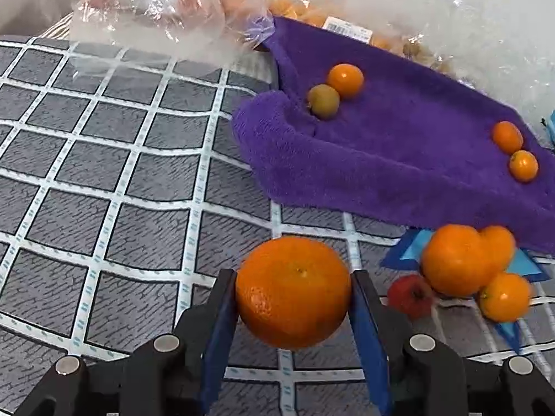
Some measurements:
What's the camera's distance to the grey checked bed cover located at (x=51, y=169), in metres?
About 0.149 metres from the camera.
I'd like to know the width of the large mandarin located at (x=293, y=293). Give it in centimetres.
It measures about 3.7 centimetres.
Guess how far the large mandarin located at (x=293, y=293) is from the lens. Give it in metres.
The large mandarin located at (x=293, y=293) sits about 0.099 metres away.
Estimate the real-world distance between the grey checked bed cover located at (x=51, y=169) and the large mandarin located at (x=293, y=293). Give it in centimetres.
About 14.7 centimetres, straight-line.
